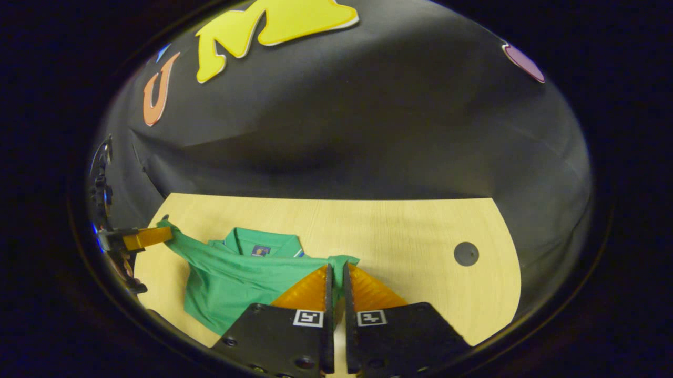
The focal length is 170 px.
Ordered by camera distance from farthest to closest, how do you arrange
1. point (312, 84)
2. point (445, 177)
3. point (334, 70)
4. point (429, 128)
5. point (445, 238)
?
1. point (445, 177)
2. point (445, 238)
3. point (429, 128)
4. point (312, 84)
5. point (334, 70)

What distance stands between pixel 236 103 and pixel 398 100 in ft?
0.925

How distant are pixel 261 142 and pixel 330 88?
18.5cm

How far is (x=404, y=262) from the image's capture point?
0.231 m

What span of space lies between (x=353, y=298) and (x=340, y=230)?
21.2 centimetres

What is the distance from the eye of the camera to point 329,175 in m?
0.347

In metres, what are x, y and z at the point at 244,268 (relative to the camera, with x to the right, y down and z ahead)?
(-0.157, 0.144, 0.227)

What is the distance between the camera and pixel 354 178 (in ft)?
1.117

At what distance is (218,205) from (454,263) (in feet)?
1.811

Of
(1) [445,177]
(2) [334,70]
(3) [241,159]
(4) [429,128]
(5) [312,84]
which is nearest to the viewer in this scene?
(2) [334,70]

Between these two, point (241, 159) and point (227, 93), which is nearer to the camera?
point (227, 93)

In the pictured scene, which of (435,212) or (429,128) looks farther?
(435,212)

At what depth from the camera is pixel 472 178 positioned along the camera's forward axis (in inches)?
10.55

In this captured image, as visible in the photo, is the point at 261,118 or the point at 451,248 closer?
the point at 451,248

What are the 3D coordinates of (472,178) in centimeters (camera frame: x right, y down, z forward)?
(28.2, -3.6, 26.8)

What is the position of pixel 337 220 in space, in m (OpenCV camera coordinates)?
(0.001, 0.058, 0.312)

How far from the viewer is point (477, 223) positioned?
10.01 inches

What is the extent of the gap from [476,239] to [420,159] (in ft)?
0.681

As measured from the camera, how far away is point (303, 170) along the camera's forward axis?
35.0 cm

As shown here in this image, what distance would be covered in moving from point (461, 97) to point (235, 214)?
1.682 feet

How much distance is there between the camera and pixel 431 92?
171 millimetres

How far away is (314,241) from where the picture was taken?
281 mm

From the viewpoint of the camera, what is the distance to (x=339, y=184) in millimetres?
362
